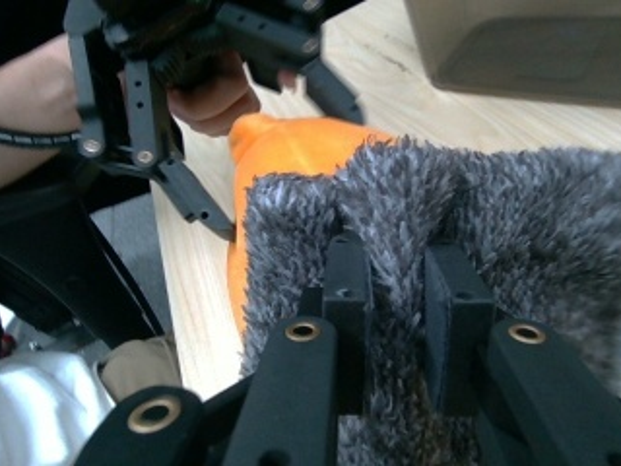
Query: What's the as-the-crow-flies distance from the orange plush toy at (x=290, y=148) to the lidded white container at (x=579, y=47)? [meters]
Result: ~0.230 m
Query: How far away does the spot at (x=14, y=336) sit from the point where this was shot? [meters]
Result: ~1.448 m
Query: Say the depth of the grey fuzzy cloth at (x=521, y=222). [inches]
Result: ~3.4 in
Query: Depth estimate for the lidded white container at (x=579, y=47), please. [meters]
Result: ~0.250 m
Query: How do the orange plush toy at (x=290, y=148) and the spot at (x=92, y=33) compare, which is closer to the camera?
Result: the orange plush toy at (x=290, y=148)
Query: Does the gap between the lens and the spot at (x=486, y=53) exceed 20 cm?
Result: yes
